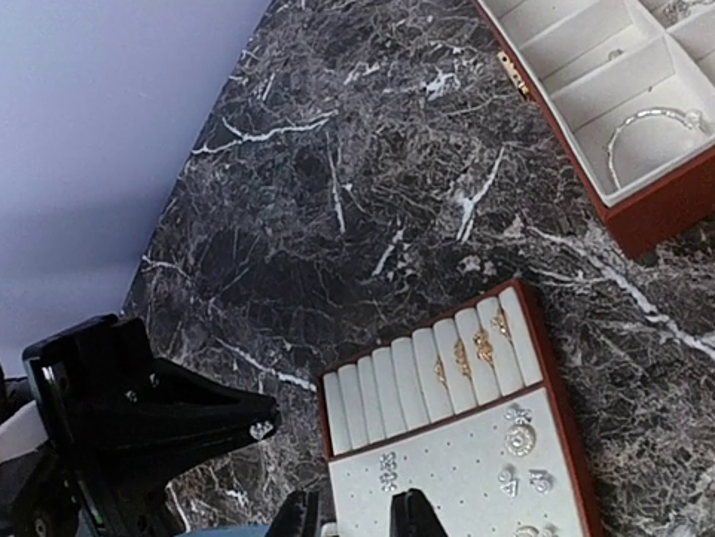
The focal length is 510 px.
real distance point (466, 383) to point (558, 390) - 5cm.
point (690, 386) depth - 21cm.
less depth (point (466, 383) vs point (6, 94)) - Point (466, 383).
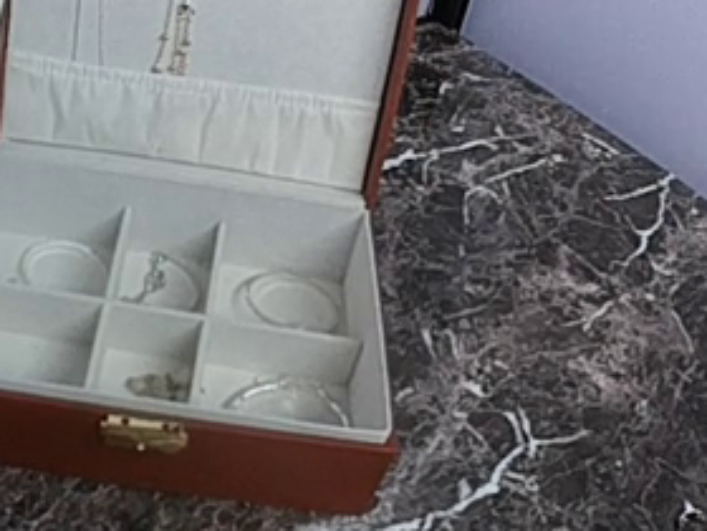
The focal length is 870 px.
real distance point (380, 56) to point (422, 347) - 17cm.
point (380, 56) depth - 49cm.
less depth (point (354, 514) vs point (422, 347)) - Point (354, 514).
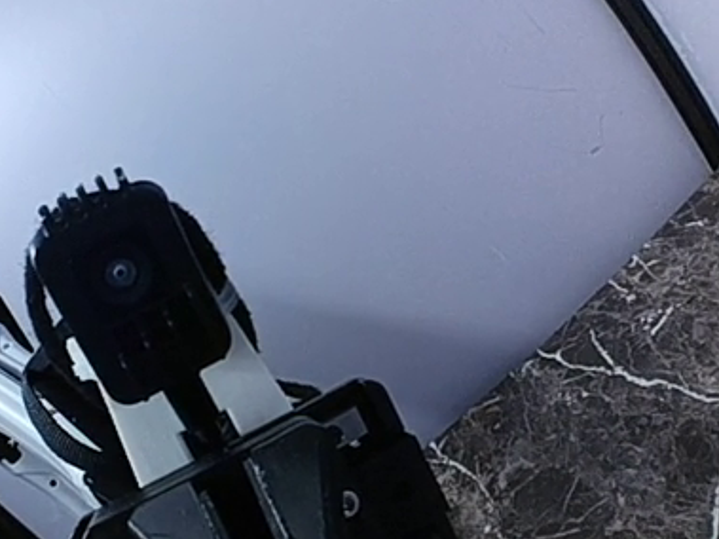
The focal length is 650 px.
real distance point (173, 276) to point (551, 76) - 67cm.
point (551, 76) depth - 73cm.
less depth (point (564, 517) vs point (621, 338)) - Point (564, 517).
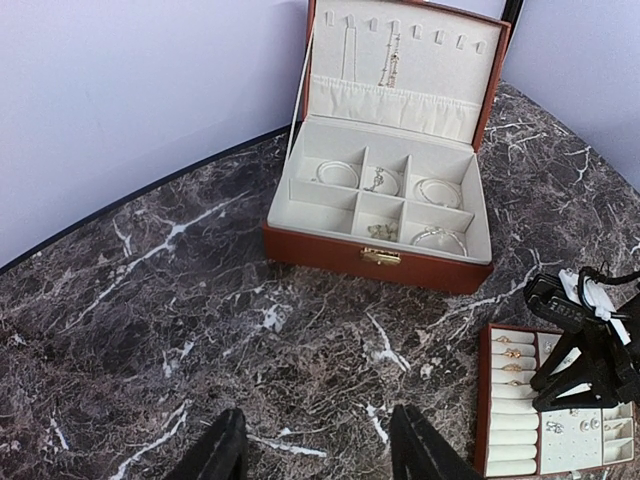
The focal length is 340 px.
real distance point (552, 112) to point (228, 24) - 74cm.
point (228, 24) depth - 35cm.
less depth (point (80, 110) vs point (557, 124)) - Point (80, 110).
